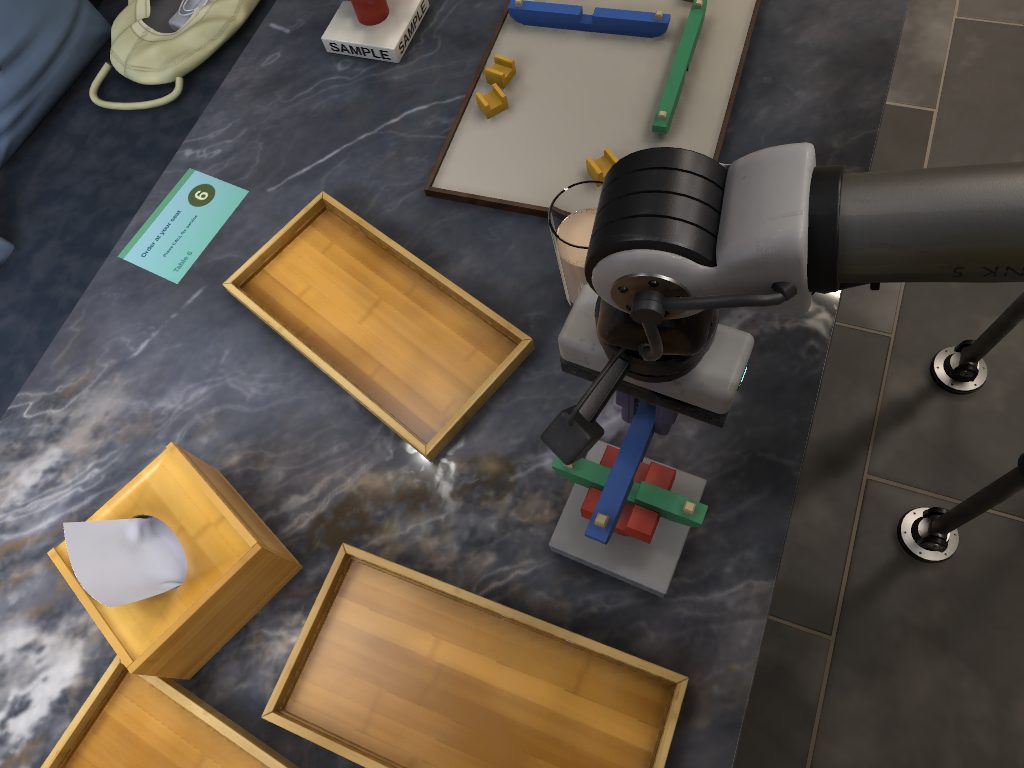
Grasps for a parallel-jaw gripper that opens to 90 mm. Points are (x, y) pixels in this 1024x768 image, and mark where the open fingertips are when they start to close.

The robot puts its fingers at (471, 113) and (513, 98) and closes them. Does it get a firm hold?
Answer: Yes

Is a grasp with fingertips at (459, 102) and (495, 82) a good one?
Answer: No

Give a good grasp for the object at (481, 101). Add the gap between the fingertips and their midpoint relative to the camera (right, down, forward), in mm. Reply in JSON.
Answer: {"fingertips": [[473, 115], [510, 95]], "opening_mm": 52, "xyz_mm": [-24, -342, 906]}

